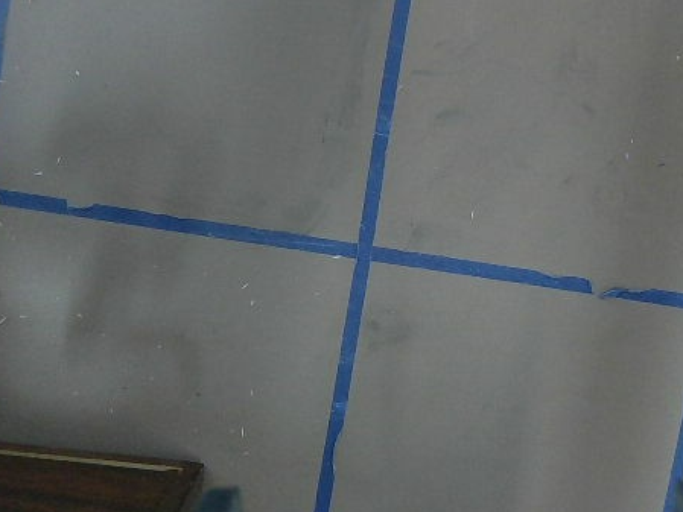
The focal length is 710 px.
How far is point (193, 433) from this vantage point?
1.541 feet

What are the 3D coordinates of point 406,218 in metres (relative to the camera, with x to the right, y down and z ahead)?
(0.042, -0.024, 0.451)

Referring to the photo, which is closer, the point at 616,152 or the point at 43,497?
the point at 43,497

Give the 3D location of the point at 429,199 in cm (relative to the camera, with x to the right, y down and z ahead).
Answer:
(5.7, -3.6, 44.9)

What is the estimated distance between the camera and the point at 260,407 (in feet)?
1.532

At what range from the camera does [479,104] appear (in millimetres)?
441

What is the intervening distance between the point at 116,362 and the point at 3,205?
119 millimetres

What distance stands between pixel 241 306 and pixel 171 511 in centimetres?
12.7

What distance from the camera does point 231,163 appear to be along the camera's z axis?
1.472ft

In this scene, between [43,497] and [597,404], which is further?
[597,404]

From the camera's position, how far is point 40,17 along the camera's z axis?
44.0 cm

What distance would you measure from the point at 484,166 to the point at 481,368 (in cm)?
13.3

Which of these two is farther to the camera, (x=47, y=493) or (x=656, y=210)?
(x=656, y=210)

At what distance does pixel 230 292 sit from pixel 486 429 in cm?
19.0

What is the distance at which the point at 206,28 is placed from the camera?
43.9 centimetres

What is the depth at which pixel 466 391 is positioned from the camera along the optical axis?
463 millimetres

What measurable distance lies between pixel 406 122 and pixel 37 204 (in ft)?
0.772

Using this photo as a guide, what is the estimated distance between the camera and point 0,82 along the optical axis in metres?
0.445

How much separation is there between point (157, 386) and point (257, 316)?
0.258 feet

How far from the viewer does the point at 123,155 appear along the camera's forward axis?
17.68 inches

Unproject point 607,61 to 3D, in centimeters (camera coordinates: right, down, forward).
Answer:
(16.9, -12.4, 43.6)
